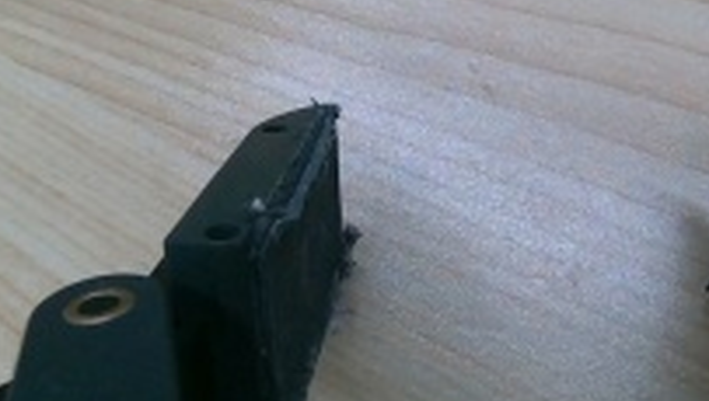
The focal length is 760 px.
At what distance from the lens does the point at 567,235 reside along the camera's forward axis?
10.6 centimetres

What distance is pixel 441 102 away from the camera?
0.118m

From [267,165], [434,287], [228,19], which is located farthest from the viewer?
[228,19]

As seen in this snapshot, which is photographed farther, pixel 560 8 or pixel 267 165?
pixel 560 8

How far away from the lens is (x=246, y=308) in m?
0.071

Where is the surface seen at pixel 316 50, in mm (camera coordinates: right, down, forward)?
(-6, -25, 126)

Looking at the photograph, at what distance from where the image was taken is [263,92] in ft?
0.406

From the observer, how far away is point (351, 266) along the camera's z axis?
109 millimetres

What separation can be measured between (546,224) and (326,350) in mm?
35

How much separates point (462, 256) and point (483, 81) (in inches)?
1.17

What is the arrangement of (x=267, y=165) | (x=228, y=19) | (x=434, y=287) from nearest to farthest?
(x=267, y=165), (x=434, y=287), (x=228, y=19)

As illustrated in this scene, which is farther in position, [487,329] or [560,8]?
[560,8]

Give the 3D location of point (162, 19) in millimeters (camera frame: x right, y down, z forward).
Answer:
(-32, -31, 133)

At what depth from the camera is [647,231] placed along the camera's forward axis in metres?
0.105

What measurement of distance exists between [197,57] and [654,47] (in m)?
0.075

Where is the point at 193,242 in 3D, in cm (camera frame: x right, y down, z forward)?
(-1.4, 0.4, 7.0)

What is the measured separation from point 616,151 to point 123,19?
0.085 metres

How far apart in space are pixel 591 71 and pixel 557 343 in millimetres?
45

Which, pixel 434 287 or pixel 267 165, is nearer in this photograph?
pixel 267 165

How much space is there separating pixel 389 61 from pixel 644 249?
5.0cm

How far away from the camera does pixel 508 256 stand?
0.106 m

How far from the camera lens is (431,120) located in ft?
0.385

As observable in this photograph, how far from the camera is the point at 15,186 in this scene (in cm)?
12.2
